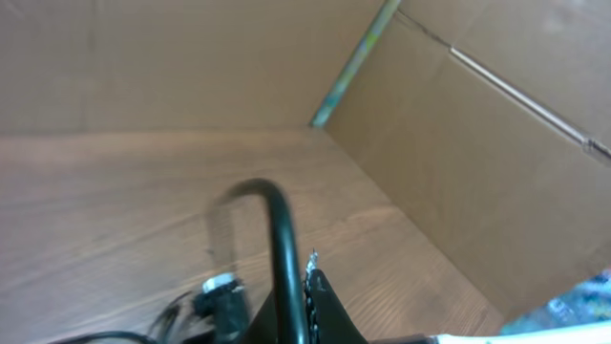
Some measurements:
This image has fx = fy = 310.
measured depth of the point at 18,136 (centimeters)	53.5
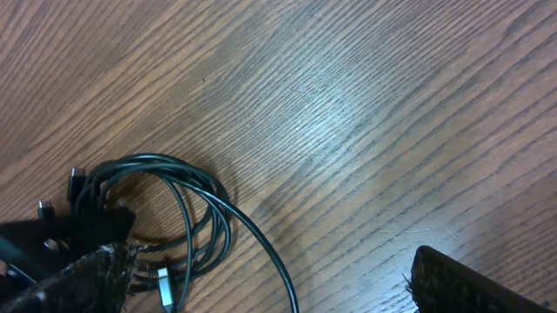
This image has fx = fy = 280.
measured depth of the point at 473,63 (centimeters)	17.3
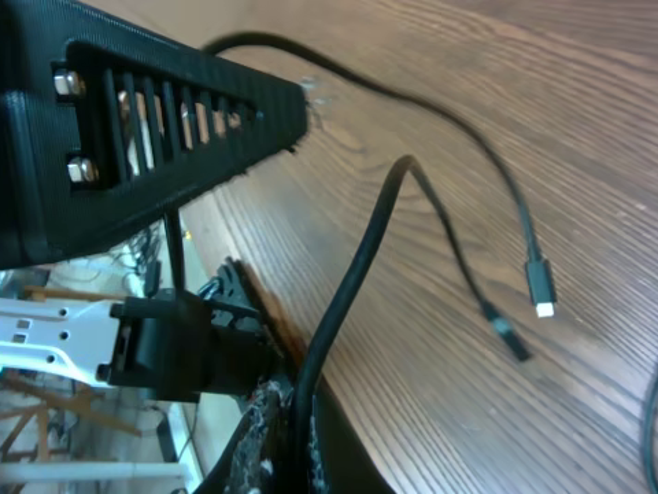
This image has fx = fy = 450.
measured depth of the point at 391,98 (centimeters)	46.9
